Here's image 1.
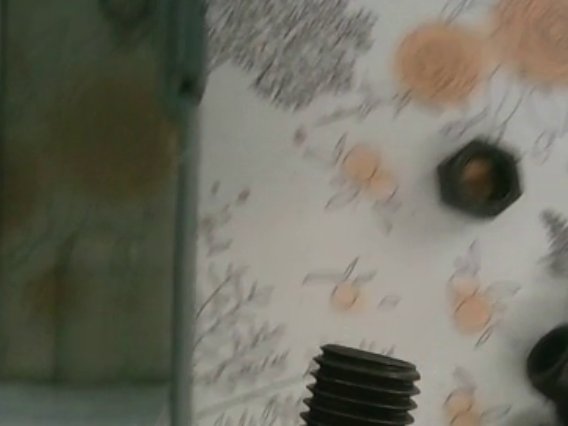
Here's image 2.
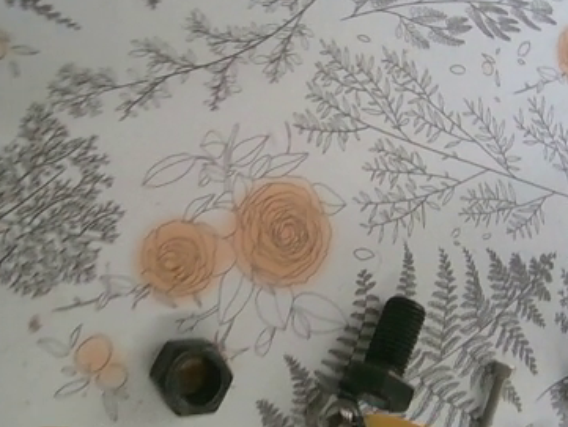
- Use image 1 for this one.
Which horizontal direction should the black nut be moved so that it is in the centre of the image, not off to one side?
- Left.
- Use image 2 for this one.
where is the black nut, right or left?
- Left.
